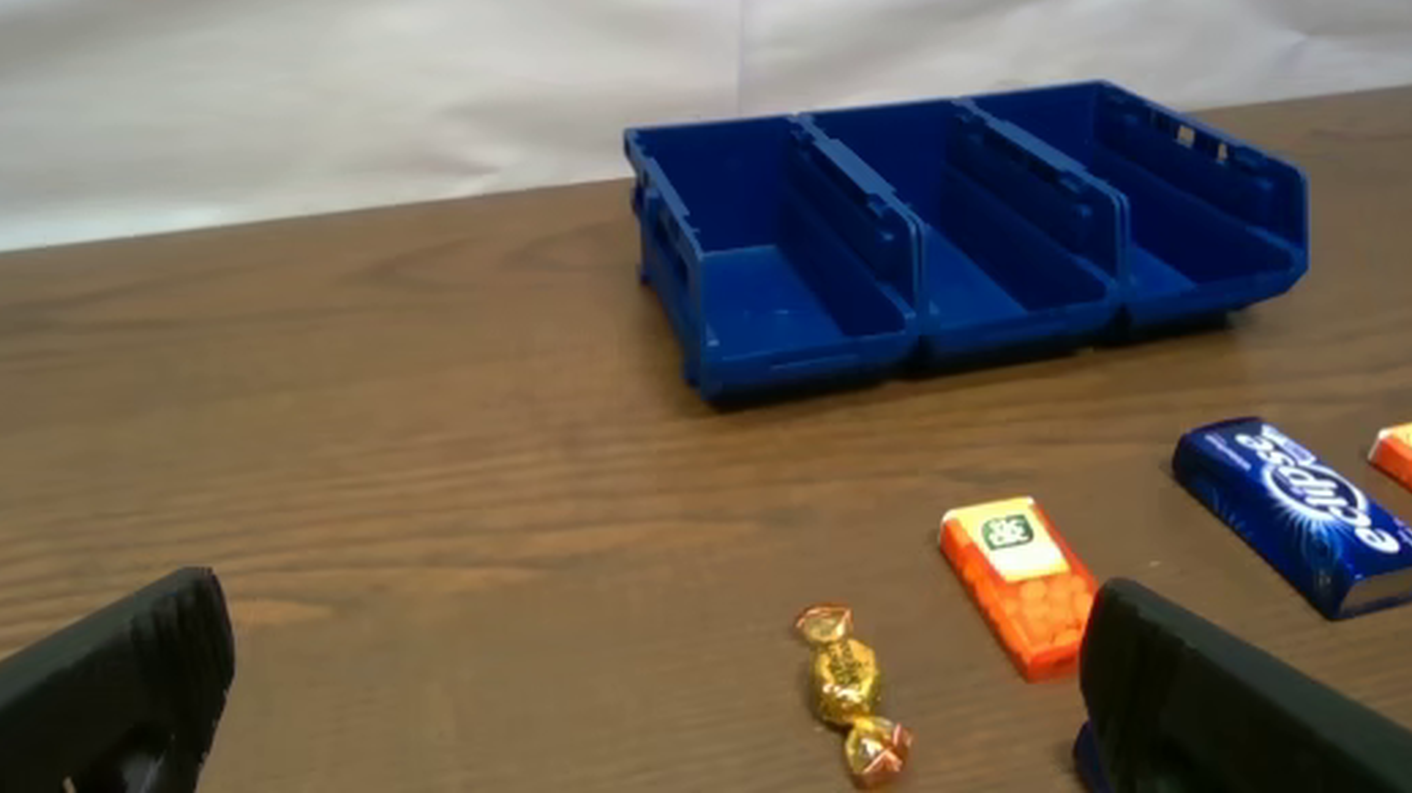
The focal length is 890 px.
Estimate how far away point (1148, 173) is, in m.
0.48
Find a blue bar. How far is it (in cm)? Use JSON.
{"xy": [1304, 513], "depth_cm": 29.9}
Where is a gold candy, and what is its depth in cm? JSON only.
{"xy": [846, 682], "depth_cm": 26.8}
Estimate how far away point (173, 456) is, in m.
0.39
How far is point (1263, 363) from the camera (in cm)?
41.6
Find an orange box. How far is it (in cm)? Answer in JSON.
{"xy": [1015, 581], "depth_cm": 29.6}
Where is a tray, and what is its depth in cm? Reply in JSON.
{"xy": [958, 224], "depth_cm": 50.8}
